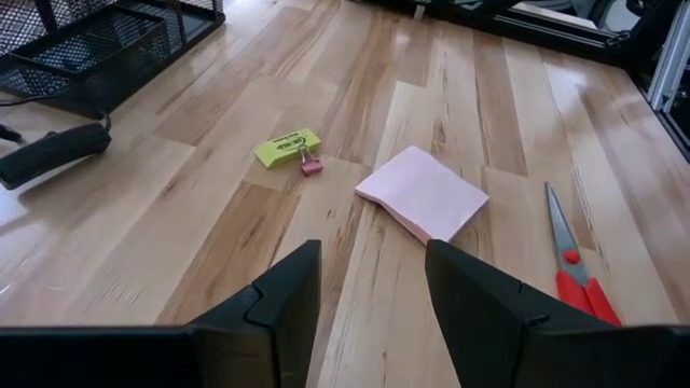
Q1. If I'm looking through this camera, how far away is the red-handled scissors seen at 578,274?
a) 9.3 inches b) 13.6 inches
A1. a) 9.3 inches

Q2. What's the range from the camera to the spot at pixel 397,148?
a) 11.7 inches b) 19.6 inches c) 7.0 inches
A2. a) 11.7 inches

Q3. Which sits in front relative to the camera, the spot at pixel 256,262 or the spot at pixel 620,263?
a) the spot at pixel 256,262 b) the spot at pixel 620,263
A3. a) the spot at pixel 256,262

